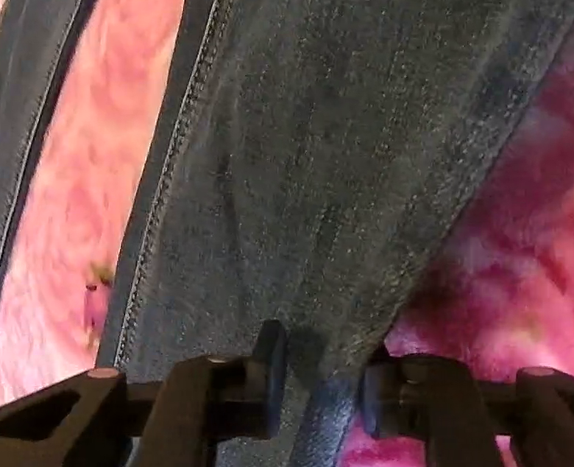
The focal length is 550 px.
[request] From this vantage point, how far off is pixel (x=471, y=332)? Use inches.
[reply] approximately 6in
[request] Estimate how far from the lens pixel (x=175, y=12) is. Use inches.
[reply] approximately 9in
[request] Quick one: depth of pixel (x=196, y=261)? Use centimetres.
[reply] approximately 20cm
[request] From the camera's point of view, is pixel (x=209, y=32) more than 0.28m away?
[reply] no
